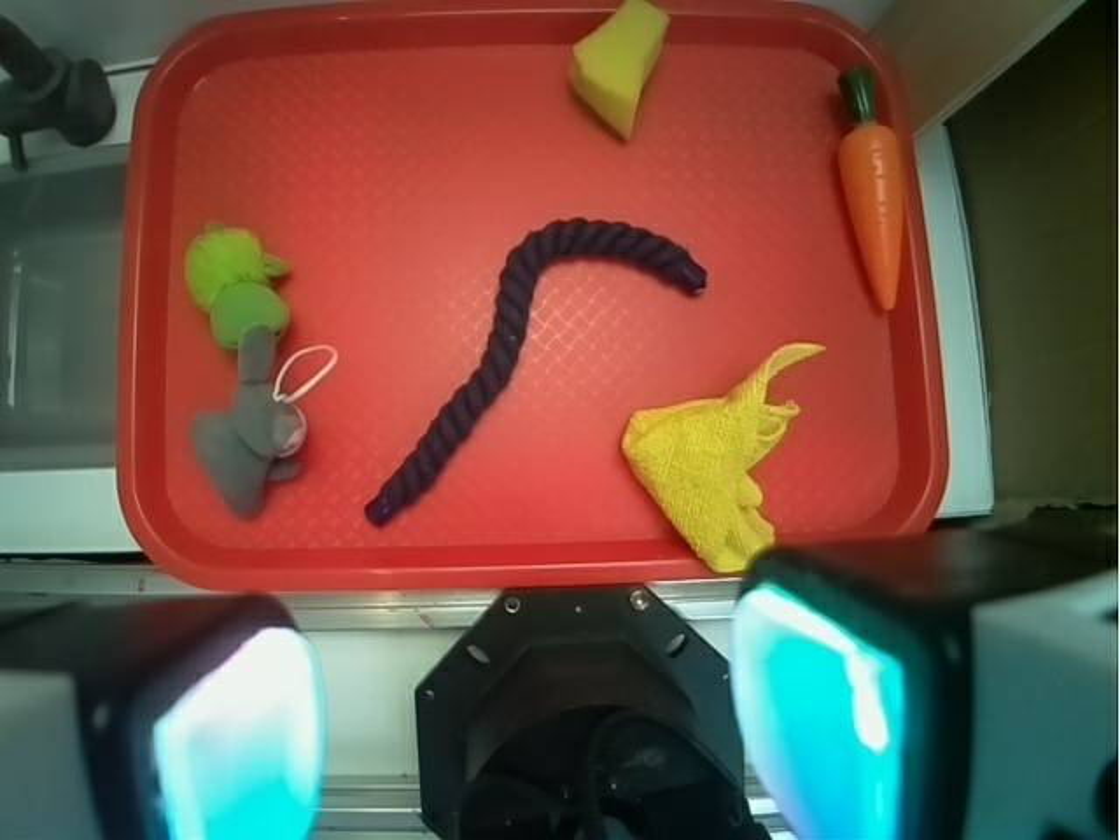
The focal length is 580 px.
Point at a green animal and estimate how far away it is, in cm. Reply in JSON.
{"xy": [237, 289], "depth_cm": 26.0}
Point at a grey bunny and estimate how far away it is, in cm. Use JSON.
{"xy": [245, 438], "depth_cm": 25.6}
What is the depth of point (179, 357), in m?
0.28
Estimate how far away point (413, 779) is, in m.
0.28
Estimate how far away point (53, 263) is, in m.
0.29
